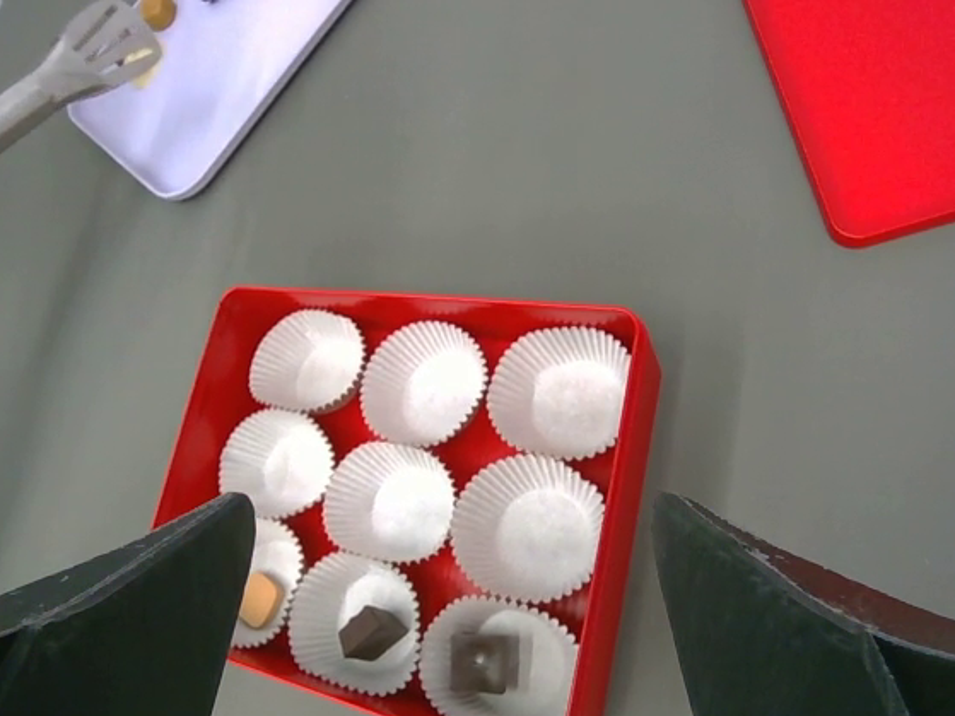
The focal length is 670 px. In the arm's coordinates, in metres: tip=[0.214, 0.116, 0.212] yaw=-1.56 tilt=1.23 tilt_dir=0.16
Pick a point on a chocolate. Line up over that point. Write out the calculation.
Chocolate: pixel (374, 631)
Where the gripper would land: (588, 570)
Error right in the image ≈ -0.116 m
Error up in the image ≈ -0.024 m
Image right, in the arm's axes = (cos(yaw), sin(yaw)) = (cos(-1.56), sin(-1.56)) = (0.011, -1.000)
Image up, in the arm's axes = (-sin(yaw), cos(yaw)) = (1.000, 0.011)
Move = error right · image right + error up · image up = -0.116 · (0.011, -1.000) + (-0.024) · (1.000, 0.011) = (-0.025, 0.116) m
New position = tip + move = (0.214, 0.116) + (-0.025, 0.116) = (0.189, 0.232) m
Length of the move = √((-0.025)² + 0.116²) = 0.119 m
Lined up before the move (within 0.02 m)? 0.119 ≥ 0.02, so no
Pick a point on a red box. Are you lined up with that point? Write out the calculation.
Red box: pixel (219, 402)
Where the gripper would land: (588, 570)
Error right in the image ≈ -0.216 m
Error up in the image ≈ 0.106 m
Image right, in the arm's axes = (cos(yaw), sin(yaw)) = (cos(-1.56), sin(-1.56)) = (0.011, -1.000)
Image up, in the arm's axes = (-sin(yaw), cos(yaw)) = (1.000, 0.011)
Move = error right · image right + error up · image up = -0.216 · (0.011, -1.000) + 0.106 · (1.000, 0.011) = (0.104, 0.217) m
New position = tip + move = (0.214, 0.116) + (0.104, 0.217) = (0.318, 0.333) m
Length of the move = √(0.104² + 0.217²) = 0.241 m
Lined up (within 0.02 m)? 0.241 ≥ 0.02, so no
